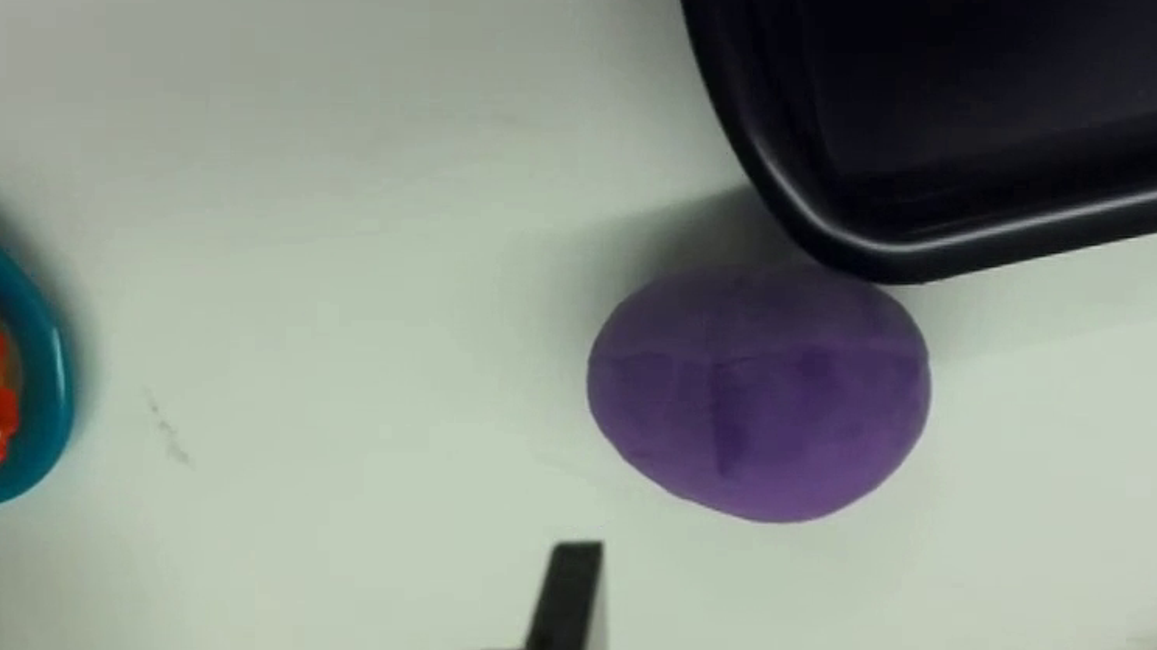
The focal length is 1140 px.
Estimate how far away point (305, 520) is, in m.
0.36
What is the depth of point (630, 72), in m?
0.31
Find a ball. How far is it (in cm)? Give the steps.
Pixel: (759, 392)
Edges: (589, 409), (930, 377)
Size in pixels = √((930 - 589)² + (409 - 377)²) = 342 px
True size ≈ 8.2 cm
Depth = focal length × true size / size in pixels = 1140 × 8.2 / 342 = 27.3 cm
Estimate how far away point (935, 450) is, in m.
0.34
